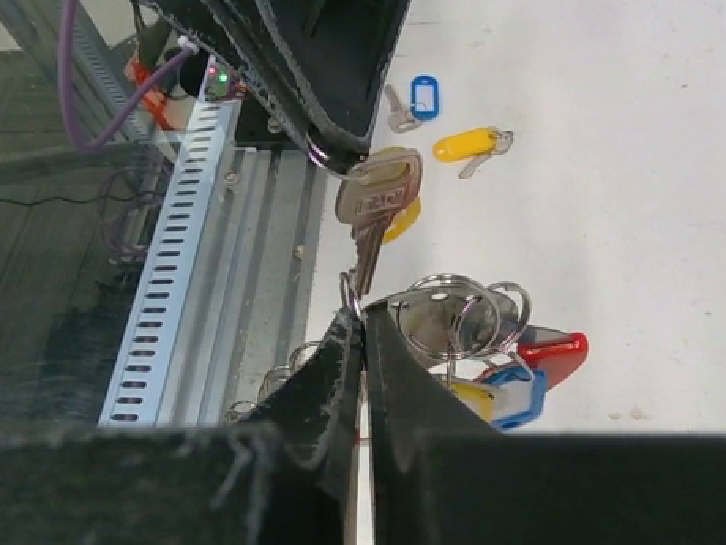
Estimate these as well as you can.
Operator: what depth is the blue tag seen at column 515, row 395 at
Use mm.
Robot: Approximately 175 millimeters
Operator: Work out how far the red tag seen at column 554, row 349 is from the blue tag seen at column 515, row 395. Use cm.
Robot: Approximately 2 centimeters
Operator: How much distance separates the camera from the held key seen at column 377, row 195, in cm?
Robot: Approximately 15 centimeters
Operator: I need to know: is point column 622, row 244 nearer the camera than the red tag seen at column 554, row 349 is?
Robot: No
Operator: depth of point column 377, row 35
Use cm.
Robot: Approximately 18 centimeters
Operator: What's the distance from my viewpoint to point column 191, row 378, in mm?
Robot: Approximately 408 millimeters
